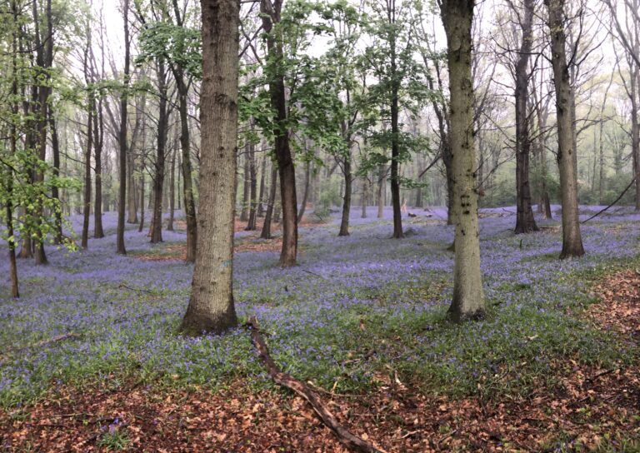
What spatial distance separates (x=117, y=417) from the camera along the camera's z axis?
189 inches

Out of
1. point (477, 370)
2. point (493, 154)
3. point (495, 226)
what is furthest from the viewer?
point (493, 154)

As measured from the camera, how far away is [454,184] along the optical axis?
6879mm

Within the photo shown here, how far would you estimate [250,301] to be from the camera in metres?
9.84

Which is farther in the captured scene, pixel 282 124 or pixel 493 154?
pixel 493 154

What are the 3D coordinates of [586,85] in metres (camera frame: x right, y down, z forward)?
(29.49, -15.64, 42.38)

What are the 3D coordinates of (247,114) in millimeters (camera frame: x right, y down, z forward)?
(-2357, -3623, 12367)

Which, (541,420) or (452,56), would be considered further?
(452,56)

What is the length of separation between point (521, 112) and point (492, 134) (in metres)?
34.5

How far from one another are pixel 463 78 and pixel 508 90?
35897 millimetres

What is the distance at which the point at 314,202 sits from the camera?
5044cm

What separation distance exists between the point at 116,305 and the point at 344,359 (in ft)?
23.3

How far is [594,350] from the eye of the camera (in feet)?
18.3

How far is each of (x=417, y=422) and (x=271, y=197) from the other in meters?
23.8

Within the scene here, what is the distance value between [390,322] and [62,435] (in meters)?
5.36

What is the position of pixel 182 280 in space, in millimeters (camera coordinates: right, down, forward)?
(-4940, 1925, 13703)

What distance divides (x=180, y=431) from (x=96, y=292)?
30.0 ft

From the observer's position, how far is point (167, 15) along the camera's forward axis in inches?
650

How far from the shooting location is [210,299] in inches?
279

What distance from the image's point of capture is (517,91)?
18406 millimetres

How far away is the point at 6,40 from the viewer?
14984 mm

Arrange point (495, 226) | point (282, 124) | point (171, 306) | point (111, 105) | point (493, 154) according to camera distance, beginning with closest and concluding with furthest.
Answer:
1. point (171, 306)
2. point (282, 124)
3. point (495, 226)
4. point (111, 105)
5. point (493, 154)

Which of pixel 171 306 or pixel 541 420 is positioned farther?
pixel 171 306
